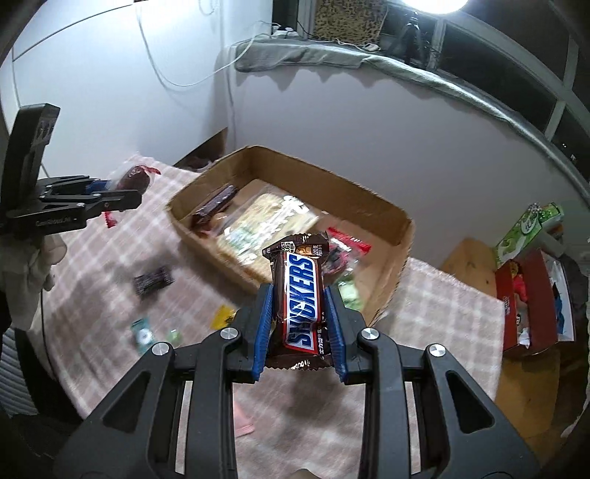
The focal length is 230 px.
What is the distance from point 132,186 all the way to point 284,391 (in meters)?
0.25

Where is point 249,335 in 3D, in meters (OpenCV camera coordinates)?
(-0.017, 0.038, 0.077)

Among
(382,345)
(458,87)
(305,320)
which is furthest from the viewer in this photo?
(458,87)

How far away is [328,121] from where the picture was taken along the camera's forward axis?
0.61 meters

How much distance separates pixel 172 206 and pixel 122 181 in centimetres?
7.7

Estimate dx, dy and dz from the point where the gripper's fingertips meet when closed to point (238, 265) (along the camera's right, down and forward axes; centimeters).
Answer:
(-6.1, -0.3, 10.1)

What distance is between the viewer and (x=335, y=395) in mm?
179

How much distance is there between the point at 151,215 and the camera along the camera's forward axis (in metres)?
0.31

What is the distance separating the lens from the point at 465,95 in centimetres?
37.1

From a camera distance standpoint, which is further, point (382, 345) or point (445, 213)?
point (445, 213)

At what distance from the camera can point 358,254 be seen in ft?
0.82

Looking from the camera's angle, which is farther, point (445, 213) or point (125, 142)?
point (445, 213)

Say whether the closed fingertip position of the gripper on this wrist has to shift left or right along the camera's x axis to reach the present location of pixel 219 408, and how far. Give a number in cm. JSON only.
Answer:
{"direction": "left", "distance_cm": 2.1}

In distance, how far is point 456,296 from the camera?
0.25 meters

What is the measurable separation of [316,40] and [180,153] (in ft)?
3.02

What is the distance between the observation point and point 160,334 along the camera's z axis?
0.663 feet

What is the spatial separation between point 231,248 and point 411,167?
0.58 metres

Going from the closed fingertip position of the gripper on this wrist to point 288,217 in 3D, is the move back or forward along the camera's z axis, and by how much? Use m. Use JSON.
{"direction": "forward", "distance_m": 0.134}

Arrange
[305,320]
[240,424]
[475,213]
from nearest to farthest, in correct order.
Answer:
1. [305,320]
2. [240,424]
3. [475,213]

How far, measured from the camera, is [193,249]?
26.9 cm

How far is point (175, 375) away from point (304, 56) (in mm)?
687

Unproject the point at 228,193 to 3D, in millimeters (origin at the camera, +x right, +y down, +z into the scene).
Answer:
(-91, -52, 292)

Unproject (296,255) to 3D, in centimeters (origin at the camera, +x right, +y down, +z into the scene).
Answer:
(0.0, 1.2, 12.5)

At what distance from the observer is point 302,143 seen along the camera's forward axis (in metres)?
0.70

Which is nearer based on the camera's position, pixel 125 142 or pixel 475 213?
pixel 125 142

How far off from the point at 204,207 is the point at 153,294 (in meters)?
0.13

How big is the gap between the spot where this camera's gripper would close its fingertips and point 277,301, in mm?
23
